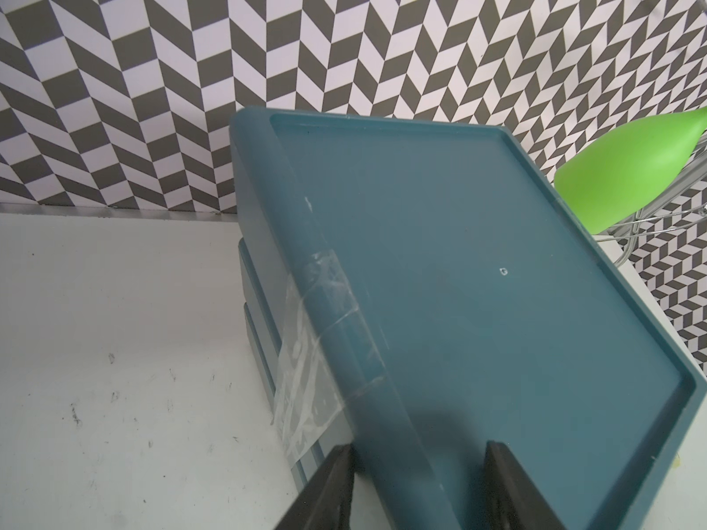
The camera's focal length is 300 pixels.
Operator: What's the camera's distance to the surface at (322, 100) (meters)?
Robot: 0.319
Operator: Compute the depth of the surface at (591, 206) in camera coordinates. In meters, please.
Robot: 0.281
Operator: Depth check: is the surface at (410, 112) in front of the surface at (311, 251) from the camera's point of view? True or false?
Robot: false
Operator: Depth check: which is nearer the camera, the surface at (409, 271) or the surface at (123, 386)?
Robot: surface at (409, 271)
Operator: How far is the surface at (591, 206) from the surface at (311, 251) (meters)?
Robot: 0.324
